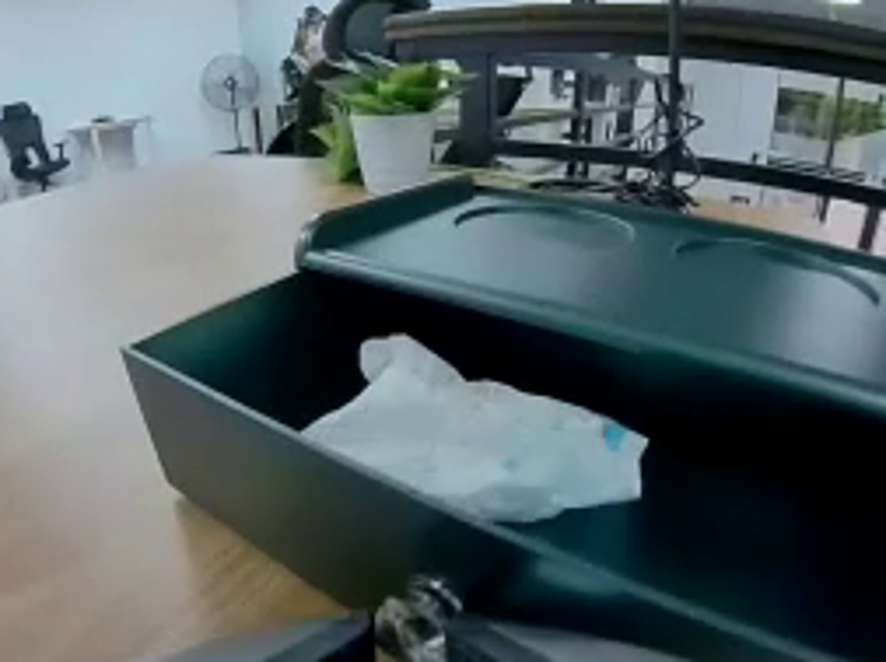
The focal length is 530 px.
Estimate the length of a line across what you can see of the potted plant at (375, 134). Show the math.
Real size ≈ 14.7 cm
Edge pixels: (361, 175), (402, 63)
Size in the image = √((402 - 361)² + (175 - 63)²) = 119 px
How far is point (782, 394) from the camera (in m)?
0.125
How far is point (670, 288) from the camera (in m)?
0.175
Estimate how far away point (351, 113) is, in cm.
63.5
